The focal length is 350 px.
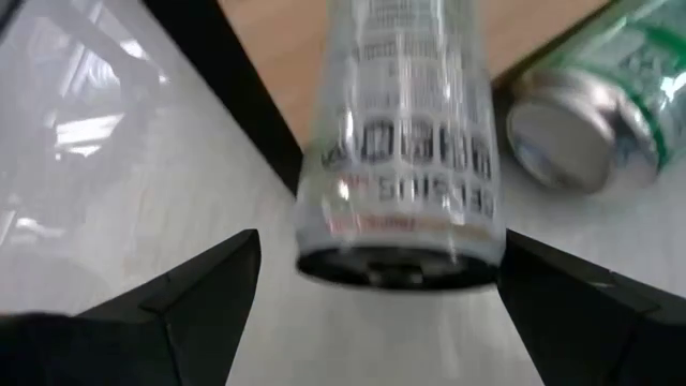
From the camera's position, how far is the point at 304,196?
0.308 ft

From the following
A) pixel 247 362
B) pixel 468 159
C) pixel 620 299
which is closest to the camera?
pixel 620 299

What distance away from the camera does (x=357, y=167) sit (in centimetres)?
8.6

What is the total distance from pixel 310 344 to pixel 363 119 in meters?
0.12

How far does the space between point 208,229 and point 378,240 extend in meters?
0.15

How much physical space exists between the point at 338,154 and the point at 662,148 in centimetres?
12.3

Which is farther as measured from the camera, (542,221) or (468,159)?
(542,221)

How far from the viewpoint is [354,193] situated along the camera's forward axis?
0.08m

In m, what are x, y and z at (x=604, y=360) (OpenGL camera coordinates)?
(0.052, -0.033, -0.068)

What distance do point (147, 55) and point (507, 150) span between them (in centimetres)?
27.1

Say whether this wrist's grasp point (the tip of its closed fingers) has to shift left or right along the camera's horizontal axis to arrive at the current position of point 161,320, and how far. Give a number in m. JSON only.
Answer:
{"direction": "left", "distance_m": 0.040}

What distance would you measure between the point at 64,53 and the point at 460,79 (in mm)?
340

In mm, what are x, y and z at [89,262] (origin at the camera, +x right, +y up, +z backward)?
(-152, -42, -206)

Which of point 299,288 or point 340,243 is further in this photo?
point 299,288

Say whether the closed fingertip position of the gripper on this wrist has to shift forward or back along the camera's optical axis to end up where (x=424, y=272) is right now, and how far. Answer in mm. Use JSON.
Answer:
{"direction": "back", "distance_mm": 18}

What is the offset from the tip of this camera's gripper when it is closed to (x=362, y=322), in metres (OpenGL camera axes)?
(-0.001, -0.044, -0.059)

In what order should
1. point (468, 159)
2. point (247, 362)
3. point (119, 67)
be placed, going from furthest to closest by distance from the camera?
point (119, 67), point (247, 362), point (468, 159)

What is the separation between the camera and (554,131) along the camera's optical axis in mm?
143

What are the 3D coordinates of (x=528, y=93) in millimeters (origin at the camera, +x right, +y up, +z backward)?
(79, 42, -146)

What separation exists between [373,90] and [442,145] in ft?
0.08

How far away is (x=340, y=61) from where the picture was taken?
0.10 meters

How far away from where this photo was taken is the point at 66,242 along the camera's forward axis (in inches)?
8.44

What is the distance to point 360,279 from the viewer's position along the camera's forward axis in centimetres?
9.9

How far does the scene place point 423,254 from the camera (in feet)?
0.27

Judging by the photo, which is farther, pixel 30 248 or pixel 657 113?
pixel 30 248

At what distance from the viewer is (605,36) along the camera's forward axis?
0.14 m

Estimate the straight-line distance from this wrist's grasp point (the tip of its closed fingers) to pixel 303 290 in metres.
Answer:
0.08
